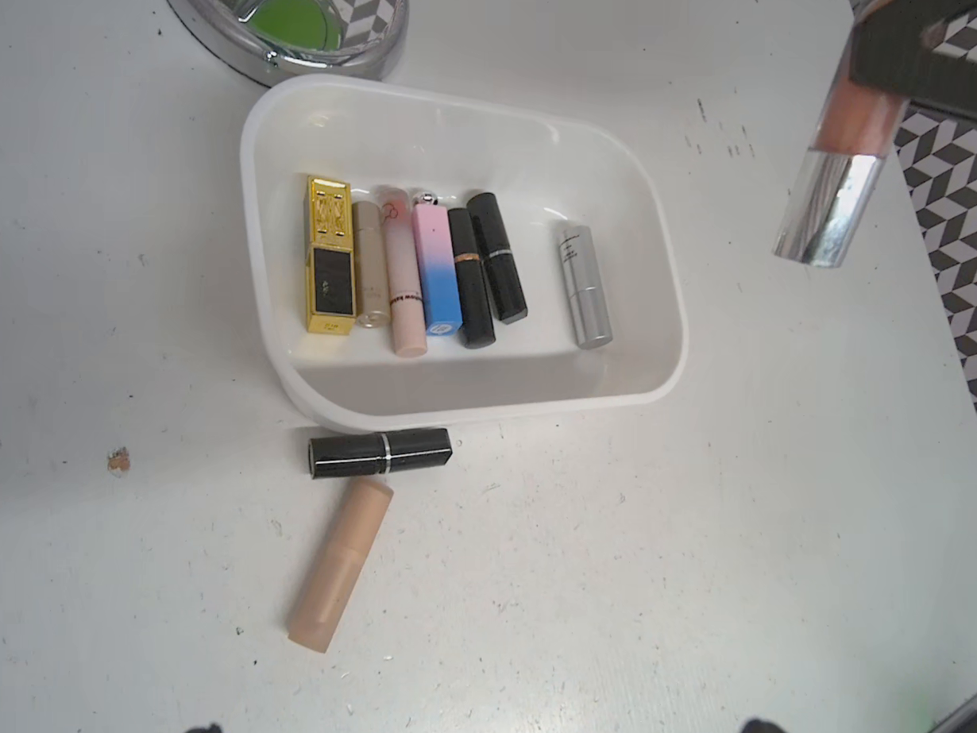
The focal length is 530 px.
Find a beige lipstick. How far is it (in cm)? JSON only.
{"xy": [338, 563], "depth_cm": 27.8}
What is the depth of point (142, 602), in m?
0.253
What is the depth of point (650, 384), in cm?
33.1
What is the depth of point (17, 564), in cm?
23.8
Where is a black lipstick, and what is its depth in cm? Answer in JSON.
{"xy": [380, 453], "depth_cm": 28.8}
